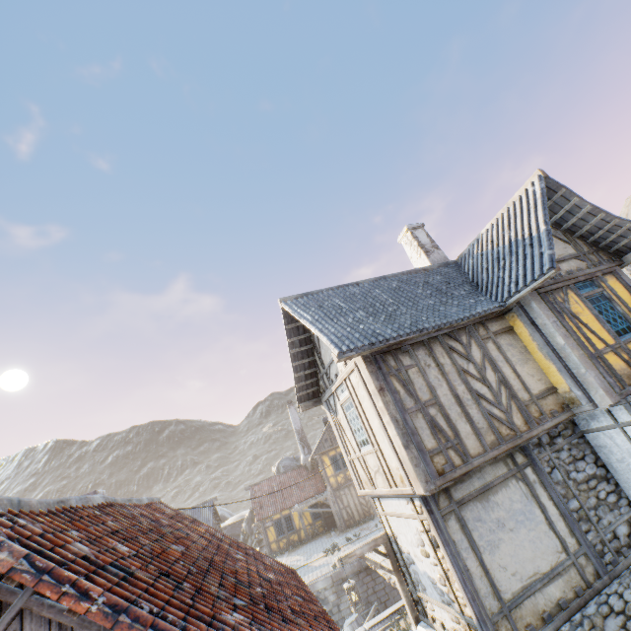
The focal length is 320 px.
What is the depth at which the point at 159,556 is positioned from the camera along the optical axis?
395 cm

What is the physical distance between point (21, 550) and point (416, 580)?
853 centimetres

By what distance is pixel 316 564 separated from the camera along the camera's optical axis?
1959 cm

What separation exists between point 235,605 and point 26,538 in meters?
2.27

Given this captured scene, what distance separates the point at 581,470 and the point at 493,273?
544 cm

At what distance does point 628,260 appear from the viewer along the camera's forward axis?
944 centimetres

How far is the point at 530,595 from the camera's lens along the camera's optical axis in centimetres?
612

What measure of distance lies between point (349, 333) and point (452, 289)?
4534 mm

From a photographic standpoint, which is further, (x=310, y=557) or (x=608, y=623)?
(x=310, y=557)

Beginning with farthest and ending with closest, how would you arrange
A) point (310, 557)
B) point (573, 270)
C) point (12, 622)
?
point (310, 557)
point (573, 270)
point (12, 622)

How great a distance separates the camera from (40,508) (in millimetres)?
3557

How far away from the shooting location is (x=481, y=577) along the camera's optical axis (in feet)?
20.0

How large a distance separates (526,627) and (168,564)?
6673mm

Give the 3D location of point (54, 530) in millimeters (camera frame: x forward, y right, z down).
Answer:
(3066, -2535, 2094)

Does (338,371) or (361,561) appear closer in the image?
(338,371)

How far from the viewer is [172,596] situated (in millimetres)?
2967

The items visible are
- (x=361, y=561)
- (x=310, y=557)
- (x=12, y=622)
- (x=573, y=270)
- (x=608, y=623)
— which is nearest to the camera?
(x=12, y=622)

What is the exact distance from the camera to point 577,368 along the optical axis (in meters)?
7.45

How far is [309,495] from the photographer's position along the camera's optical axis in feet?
93.3

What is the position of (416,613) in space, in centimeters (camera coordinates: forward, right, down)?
(790, 253, 747)

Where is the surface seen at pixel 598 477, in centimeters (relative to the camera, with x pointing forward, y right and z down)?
(763, 685, 392)

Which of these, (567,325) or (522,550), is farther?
(567,325)

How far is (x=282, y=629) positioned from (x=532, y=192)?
11005 millimetres
